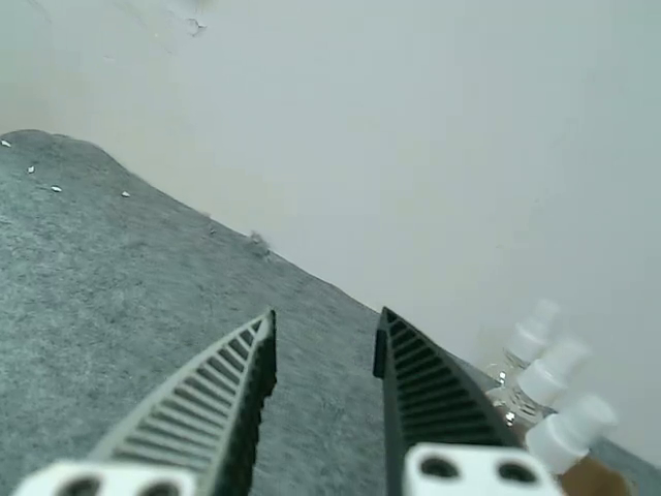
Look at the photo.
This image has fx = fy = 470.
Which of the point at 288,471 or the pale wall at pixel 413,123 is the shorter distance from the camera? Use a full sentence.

When the point at 288,471 and the pale wall at pixel 413,123 are compared by distance to the camera, the closer is the point at 288,471.

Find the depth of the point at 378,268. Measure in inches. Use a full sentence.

From the viewpoint of this photo, the point at 378,268 is 19.8 inches away.

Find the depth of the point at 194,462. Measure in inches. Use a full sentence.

The distance between the lens and the point at 194,462 is 3.1 inches.

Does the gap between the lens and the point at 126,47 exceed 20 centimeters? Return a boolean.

true

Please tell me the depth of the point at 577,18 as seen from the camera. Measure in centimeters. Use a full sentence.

In camera coordinates, the point at 577,18 has a depth of 37.8 centimeters.

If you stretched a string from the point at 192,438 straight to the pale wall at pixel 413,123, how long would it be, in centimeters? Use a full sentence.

Measured point to point, the point at 192,438 and the pale wall at pixel 413,123 are 40.6 centimeters apart.

